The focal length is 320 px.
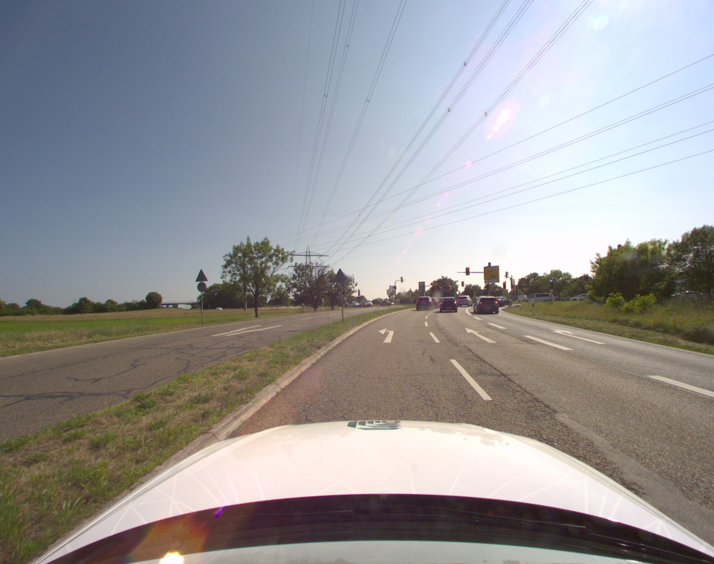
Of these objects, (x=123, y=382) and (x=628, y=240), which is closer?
(x=123, y=382)

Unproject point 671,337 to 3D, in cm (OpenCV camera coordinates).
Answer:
(987, 173, 971)

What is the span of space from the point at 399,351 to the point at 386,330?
5360mm

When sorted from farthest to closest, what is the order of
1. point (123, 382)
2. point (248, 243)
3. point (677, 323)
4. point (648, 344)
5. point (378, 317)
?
point (248, 243), point (378, 317), point (677, 323), point (648, 344), point (123, 382)

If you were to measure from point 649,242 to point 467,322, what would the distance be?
32.1 metres

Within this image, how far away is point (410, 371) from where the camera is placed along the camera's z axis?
252 inches

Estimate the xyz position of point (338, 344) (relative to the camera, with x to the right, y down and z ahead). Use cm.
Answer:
(-59, 201, 1042)

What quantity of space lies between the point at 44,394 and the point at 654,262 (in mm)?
45709

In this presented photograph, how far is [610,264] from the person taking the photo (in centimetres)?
3572

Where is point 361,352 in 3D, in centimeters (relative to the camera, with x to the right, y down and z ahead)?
(11, 188, 867)

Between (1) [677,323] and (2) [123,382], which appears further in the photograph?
(1) [677,323]

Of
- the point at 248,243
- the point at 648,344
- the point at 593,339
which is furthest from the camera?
the point at 248,243

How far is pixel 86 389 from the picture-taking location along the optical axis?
224 inches

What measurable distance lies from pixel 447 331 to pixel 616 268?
33.3 metres

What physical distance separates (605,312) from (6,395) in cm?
2587

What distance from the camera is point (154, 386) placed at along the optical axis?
5826 mm

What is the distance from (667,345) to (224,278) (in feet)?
96.1

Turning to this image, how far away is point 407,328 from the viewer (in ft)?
49.7

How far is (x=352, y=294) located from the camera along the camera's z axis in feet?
161

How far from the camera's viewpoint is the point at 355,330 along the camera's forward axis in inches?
565

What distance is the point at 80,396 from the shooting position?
530 cm

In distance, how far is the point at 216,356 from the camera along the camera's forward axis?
8.61m

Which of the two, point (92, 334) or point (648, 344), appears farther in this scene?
point (92, 334)
